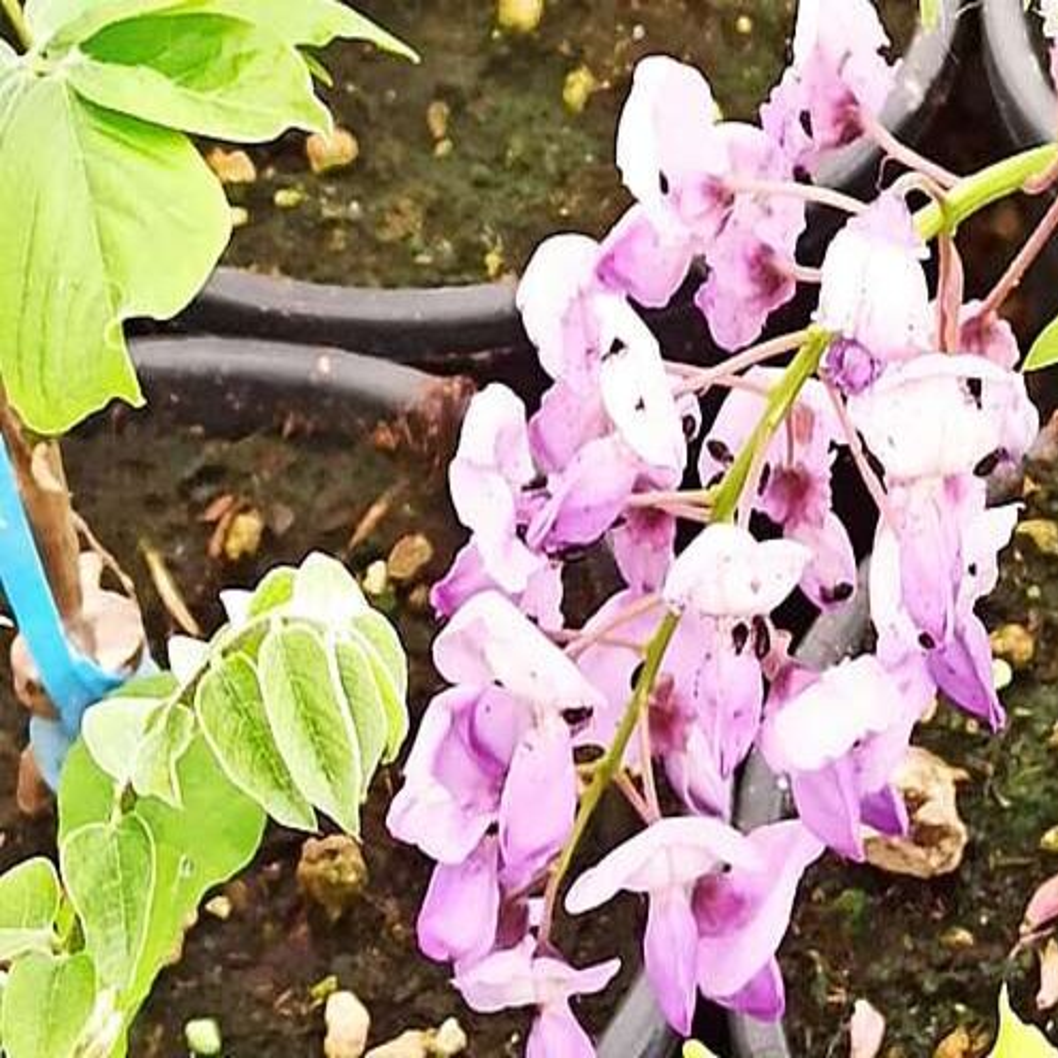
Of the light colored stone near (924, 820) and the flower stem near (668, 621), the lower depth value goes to the flower stem.
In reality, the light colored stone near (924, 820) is 2 centimetres wide.
